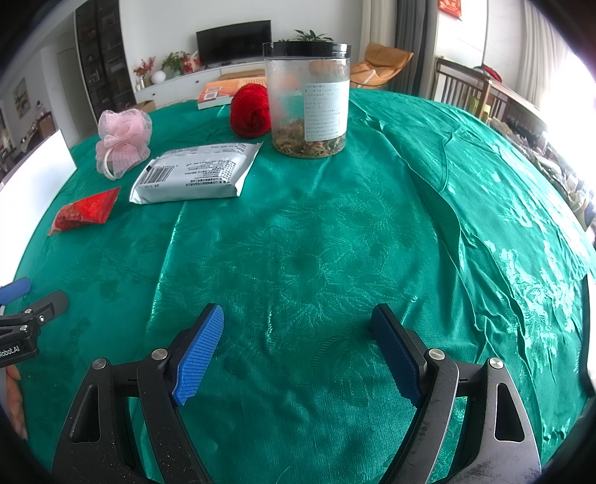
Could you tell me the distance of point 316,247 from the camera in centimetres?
14.5

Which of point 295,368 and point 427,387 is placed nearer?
point 427,387

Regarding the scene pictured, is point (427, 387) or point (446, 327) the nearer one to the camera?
point (427, 387)

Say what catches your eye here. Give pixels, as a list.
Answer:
- rigid clear plastic jar (307, 98)

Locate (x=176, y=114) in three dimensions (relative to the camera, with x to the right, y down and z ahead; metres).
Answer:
(-0.236, -0.263, 0.359)

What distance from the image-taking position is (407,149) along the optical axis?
0.23 m

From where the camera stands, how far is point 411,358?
0.07 metres

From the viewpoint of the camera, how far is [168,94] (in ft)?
6.48

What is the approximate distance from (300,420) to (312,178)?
7.03 inches

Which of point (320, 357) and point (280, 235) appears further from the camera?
point (280, 235)

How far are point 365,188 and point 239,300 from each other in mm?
135

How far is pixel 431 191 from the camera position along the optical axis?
173 mm

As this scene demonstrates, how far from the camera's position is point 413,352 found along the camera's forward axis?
6.9 cm

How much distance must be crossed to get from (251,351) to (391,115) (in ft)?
1.30

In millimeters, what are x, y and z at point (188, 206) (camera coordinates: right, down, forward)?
(-89, -34, 176)

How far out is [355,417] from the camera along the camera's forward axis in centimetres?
8.2

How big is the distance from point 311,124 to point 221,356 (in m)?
0.20

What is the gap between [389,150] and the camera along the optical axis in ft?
0.74
